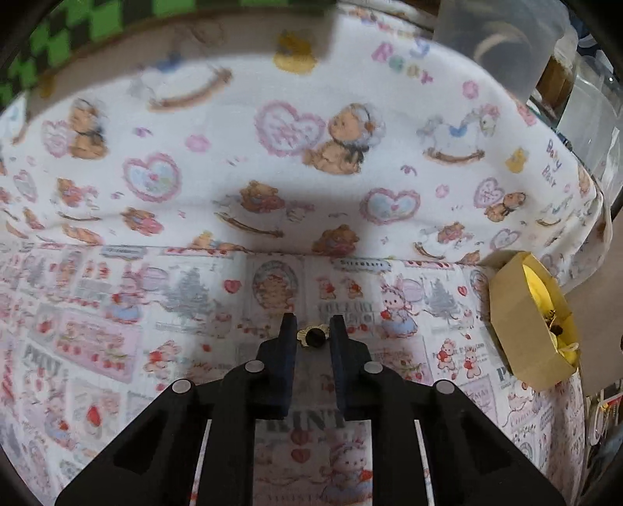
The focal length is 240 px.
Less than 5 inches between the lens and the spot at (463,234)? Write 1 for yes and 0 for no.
0
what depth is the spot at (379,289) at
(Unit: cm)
About 15.2 centimeters from the camera.
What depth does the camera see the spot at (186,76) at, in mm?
62 millimeters.
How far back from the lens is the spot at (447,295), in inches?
I'd say 6.3 inches.
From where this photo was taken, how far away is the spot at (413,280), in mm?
The camera is 161 millimeters from the spot at (413,280).
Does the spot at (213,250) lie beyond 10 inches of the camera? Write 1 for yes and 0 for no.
0
